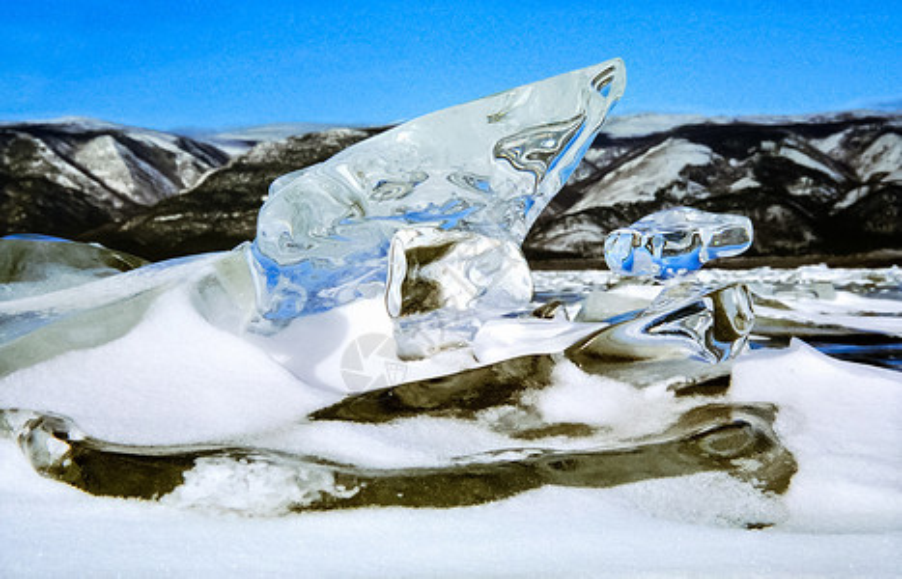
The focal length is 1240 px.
### wondering how long the clear ice shard at (425, 190) is
Answer in a sentence.
I'd put the clear ice shard at (425, 190) at 0.7 m.

### Please estimate the real-world length of the small ice fragment at (676, 330), taking its longest visible dimension. Tell me briefly.
Around 0.3 m, longest side.

